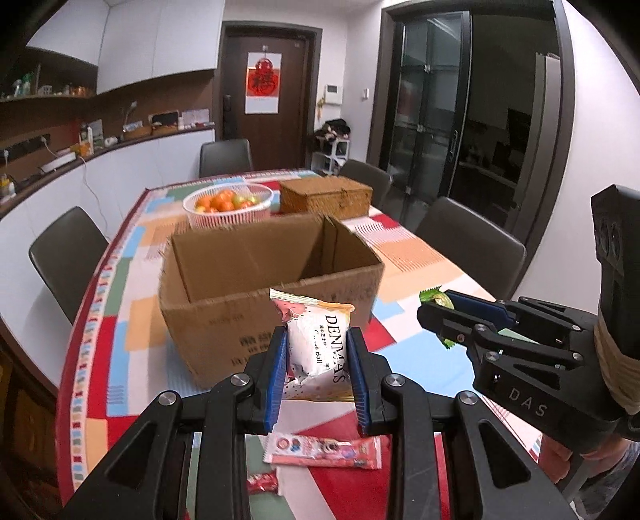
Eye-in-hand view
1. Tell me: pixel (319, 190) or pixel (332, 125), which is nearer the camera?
pixel (319, 190)
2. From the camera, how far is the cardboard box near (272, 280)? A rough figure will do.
~38 cm
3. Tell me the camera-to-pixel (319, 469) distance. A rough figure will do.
~20 cm
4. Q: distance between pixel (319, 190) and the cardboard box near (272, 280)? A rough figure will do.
~35 cm
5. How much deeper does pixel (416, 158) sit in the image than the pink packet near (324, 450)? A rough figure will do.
~137 cm
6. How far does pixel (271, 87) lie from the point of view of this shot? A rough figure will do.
~187 cm
